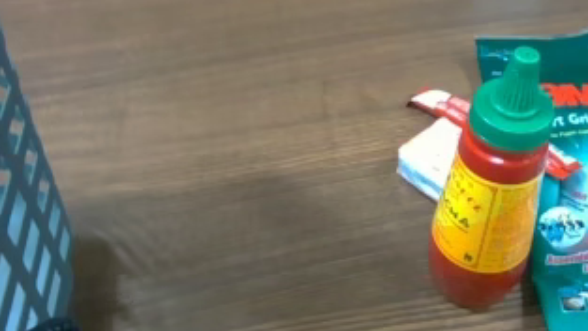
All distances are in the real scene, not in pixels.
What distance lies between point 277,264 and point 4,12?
41.9cm

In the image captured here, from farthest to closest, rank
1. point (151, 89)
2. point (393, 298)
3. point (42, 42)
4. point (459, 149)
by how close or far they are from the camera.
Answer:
point (42, 42)
point (151, 89)
point (393, 298)
point (459, 149)

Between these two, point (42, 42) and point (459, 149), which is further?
point (42, 42)

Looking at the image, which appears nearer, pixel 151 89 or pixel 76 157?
pixel 76 157

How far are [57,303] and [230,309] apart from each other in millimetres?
97

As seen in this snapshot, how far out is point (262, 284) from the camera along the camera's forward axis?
0.405m

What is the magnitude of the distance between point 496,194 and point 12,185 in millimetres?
231

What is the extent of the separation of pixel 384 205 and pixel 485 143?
16.2 centimetres

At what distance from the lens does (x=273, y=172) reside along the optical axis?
18.47 inches

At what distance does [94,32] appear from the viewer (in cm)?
60.9

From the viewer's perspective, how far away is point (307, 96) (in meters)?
0.524

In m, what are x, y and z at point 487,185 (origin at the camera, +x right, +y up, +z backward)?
(0.098, -0.010, -0.298)

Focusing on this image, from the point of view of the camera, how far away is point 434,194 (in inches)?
16.65

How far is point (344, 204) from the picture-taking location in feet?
1.448

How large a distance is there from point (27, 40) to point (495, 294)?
48.8cm

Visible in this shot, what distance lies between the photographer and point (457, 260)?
34.3 centimetres

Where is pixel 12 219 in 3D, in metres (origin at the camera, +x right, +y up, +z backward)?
(-0.129, -0.024, -0.308)

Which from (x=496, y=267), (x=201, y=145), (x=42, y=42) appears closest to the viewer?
(x=496, y=267)

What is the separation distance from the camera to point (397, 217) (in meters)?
0.429

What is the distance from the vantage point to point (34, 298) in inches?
12.77

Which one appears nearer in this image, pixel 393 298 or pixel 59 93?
pixel 393 298

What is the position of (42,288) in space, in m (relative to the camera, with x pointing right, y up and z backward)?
(-0.126, -0.062, -0.335)

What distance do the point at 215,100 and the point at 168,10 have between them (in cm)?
15.0
